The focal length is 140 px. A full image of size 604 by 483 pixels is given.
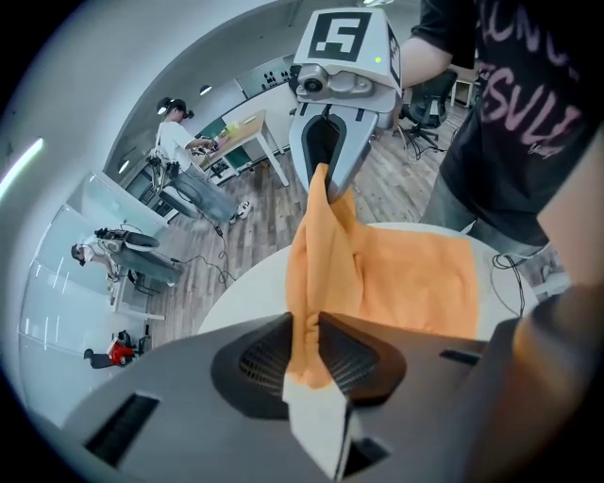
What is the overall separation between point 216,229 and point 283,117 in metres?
1.834

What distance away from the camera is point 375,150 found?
4.664 ft

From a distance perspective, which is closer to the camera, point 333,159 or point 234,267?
point 333,159

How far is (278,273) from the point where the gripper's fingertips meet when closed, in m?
0.226

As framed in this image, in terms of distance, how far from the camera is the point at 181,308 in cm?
143.2

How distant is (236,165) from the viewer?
6.968 ft

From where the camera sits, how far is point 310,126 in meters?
0.135

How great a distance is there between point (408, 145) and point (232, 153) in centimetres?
251.3

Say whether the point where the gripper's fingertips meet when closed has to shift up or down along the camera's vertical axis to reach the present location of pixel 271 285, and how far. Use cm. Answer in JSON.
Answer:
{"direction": "down", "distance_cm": 4.2}

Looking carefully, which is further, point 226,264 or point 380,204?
point 226,264

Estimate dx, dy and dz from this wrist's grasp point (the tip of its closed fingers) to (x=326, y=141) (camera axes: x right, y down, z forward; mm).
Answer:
(22, -186, 47)

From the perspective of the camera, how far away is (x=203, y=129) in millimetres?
1501

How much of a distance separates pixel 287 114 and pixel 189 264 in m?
2.559

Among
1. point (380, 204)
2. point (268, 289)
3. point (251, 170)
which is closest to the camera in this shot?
point (268, 289)

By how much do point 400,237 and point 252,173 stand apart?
95.09 inches

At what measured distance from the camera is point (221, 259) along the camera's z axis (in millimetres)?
1500

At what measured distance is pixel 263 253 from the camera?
132.5 cm

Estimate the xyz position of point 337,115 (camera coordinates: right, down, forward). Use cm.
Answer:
(3.7, -13.5, 11.6)

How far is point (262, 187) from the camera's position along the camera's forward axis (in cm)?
180.5

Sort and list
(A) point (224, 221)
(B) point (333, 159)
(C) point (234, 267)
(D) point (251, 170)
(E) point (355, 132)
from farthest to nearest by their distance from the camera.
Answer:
(D) point (251, 170) > (A) point (224, 221) > (C) point (234, 267) > (B) point (333, 159) > (E) point (355, 132)

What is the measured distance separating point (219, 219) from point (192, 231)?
3.401ft

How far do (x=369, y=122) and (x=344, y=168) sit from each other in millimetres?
53

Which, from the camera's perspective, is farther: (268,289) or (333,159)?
(268,289)

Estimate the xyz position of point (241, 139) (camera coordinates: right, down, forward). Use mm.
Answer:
(-575, -994, 1097)

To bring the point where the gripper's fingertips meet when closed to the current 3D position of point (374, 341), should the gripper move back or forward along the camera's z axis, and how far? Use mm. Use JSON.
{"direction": "back", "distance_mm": 47}

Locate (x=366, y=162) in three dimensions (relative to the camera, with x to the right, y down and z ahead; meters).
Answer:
(0.711, -0.907, 1.368)

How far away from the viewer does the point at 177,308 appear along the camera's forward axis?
146.2 cm
